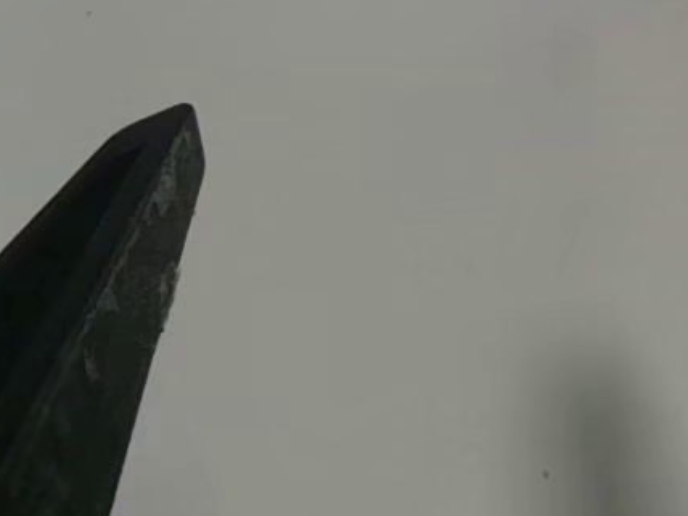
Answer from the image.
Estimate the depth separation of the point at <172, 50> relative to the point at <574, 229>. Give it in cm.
6.7 centimetres
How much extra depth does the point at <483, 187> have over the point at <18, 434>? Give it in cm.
18.7 centimetres
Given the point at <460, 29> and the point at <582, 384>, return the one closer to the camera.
The point at <582, 384>
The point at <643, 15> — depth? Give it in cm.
31.1 centimetres
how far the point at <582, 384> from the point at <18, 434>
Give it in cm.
16.8 centimetres
